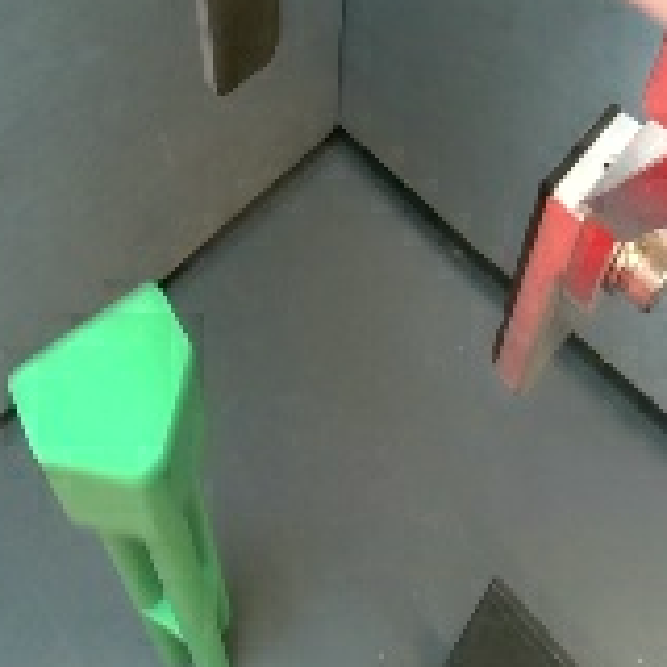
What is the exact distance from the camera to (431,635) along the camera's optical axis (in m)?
0.28

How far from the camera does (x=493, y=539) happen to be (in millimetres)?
297

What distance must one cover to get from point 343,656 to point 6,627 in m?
0.14

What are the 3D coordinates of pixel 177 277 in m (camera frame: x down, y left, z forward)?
(-0.024, 0.087, 0.363)

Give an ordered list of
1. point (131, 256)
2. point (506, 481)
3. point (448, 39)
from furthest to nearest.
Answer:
point (448, 39) > point (131, 256) > point (506, 481)

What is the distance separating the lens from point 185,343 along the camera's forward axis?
0.16 metres

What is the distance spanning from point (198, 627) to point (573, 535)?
0.576 ft

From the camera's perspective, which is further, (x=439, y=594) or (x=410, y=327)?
(x=410, y=327)

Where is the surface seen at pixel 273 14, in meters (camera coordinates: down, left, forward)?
(-0.054, 0.014, 0.147)

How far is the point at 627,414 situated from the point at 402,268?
0.13 meters

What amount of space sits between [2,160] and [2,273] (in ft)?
0.13

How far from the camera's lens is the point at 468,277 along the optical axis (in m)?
0.37

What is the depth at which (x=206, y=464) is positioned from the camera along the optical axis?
31.2 cm

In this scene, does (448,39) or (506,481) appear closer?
(506,481)

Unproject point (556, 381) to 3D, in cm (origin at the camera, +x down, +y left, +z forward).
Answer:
(1.8, -11.4, 33.5)

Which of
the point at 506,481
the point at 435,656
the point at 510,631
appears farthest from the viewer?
the point at 506,481

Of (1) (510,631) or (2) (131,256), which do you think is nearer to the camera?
(1) (510,631)

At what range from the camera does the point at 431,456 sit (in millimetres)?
315

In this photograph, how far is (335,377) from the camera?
1.100 feet

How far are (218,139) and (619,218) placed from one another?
0.29 metres

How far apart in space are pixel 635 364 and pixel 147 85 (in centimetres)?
27.1

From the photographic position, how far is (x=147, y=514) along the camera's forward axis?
15.0 cm

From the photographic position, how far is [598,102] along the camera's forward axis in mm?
330
